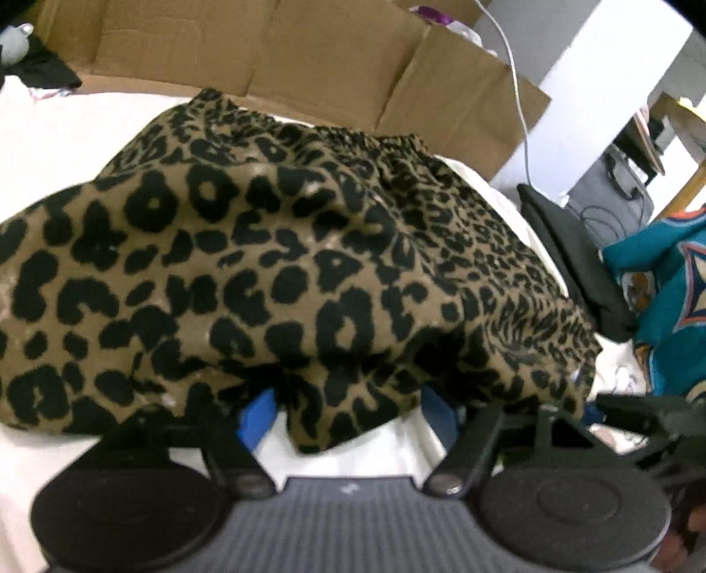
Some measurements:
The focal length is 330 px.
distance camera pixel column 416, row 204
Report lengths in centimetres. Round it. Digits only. 28
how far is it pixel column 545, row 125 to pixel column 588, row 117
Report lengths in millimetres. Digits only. 116
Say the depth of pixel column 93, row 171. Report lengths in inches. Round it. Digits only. 7
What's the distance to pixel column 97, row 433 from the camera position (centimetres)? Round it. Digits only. 10
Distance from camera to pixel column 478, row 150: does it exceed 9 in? Yes
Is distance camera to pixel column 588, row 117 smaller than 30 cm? No
